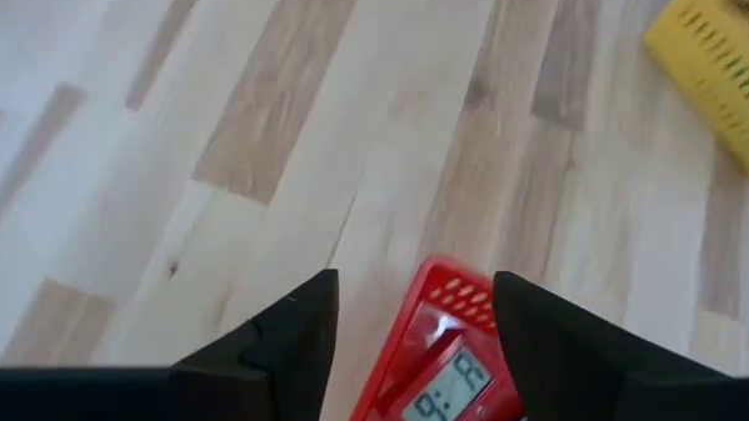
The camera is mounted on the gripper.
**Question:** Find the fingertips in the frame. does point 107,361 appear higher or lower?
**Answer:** lower

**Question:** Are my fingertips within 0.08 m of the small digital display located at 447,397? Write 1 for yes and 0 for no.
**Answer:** 0

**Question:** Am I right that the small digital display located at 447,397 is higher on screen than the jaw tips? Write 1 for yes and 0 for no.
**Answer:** 0

